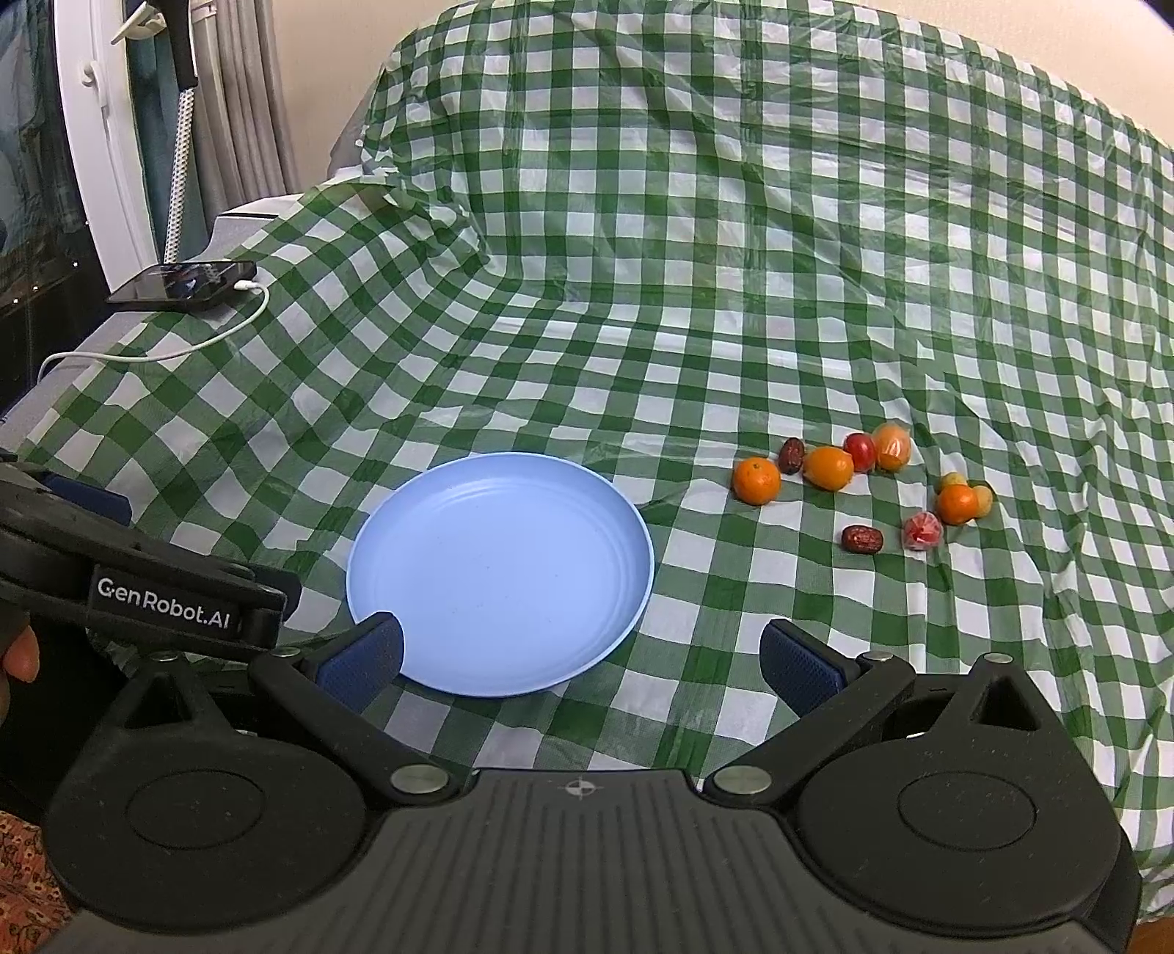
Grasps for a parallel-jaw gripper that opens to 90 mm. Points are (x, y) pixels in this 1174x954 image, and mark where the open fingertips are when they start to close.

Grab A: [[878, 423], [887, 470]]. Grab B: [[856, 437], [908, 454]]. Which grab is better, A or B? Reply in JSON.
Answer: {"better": "A", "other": "finger_hits_object"}

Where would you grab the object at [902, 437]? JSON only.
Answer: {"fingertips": [[862, 423], [912, 472]]}

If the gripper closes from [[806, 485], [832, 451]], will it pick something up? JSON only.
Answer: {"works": true}

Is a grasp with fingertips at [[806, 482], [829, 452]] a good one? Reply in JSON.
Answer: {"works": true}

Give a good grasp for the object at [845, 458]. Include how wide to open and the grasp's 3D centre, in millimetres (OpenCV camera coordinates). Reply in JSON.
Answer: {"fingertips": [[773, 443], [859, 487]], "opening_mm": 84, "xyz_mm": [193, -20, 428]}

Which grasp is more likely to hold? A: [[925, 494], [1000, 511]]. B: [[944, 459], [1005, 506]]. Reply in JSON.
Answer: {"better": "A", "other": "misses"}

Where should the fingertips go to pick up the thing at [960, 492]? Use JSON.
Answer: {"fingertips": [[947, 528], [971, 484]]}

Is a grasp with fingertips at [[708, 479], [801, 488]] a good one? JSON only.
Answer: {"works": true}

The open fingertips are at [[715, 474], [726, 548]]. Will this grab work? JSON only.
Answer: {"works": false, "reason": "misses"}

